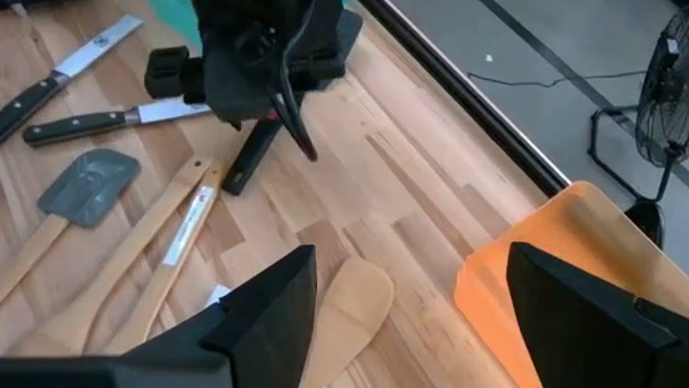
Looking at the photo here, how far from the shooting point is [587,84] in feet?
6.04

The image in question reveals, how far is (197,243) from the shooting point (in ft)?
1.45

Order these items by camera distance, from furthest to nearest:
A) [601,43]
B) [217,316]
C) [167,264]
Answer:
[601,43]
[167,264]
[217,316]

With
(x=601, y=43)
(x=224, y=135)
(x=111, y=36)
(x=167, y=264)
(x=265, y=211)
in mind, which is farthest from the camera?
(x=601, y=43)

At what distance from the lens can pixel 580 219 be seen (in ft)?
1.47

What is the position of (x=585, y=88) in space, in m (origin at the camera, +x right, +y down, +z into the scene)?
(1.074, -0.468, 1.824)

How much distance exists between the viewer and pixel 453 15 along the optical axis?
201.4 centimetres

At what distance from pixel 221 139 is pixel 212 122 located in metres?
0.03

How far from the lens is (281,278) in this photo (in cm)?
8.6

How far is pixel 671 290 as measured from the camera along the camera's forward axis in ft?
1.33

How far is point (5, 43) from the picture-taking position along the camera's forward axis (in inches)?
21.92

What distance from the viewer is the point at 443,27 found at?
1961 millimetres

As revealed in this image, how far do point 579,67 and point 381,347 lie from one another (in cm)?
196.5

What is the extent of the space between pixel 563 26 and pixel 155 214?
2.21 meters

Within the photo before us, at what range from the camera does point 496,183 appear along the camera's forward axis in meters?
0.50

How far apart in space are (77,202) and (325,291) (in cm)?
26.2

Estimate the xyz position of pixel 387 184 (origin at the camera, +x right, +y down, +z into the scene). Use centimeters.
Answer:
(5.0, -1.1, 49.2)

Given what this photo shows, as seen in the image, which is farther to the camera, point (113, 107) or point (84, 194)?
point (113, 107)

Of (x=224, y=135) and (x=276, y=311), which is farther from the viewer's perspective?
(x=224, y=135)

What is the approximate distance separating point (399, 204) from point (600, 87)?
5.932 feet

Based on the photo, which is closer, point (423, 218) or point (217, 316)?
point (217, 316)

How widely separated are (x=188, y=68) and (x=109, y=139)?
0.15 meters

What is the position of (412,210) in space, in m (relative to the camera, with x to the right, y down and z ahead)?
(0.076, 0.018, 0.477)
